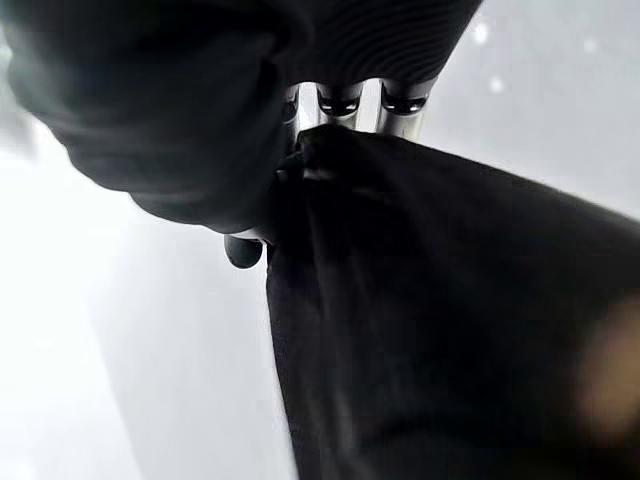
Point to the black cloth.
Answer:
(450,331)

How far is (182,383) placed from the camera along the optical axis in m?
0.691

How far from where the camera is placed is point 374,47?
0.220ft

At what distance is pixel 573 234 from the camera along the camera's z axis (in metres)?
0.067

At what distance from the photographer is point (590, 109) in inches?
17.95

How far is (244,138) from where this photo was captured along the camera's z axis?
0.204 feet

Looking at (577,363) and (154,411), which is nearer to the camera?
(577,363)

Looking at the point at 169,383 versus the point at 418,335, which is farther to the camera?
the point at 169,383

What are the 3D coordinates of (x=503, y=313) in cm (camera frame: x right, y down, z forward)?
(3.7, 1.1, 5.9)

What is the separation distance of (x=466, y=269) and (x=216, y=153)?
56mm

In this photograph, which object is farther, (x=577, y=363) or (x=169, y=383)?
(x=169, y=383)

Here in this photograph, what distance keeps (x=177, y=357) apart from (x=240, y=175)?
2.338 ft

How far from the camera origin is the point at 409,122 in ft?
0.353

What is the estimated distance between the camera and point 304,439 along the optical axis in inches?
2.79

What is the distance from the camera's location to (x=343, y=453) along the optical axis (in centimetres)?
6.4

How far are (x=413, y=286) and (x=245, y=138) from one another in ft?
0.152

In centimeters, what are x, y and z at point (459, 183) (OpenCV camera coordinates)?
(4.0, -1.8, 8.1)
